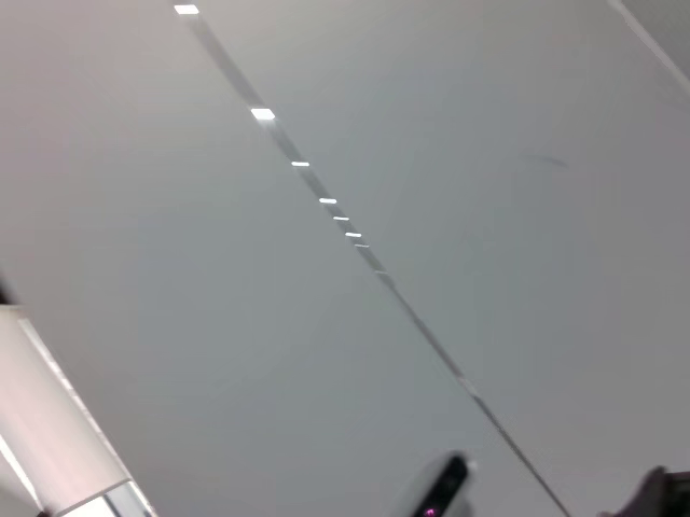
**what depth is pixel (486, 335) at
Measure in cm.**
Approx. 76.7 cm

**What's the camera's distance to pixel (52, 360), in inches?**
Approx. 32.5 in

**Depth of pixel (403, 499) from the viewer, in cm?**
Approx. 76.4 cm

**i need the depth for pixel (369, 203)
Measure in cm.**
Approx. 79.8 cm

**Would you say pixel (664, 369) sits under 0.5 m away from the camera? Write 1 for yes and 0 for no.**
0

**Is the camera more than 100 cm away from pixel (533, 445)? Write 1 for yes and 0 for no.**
0

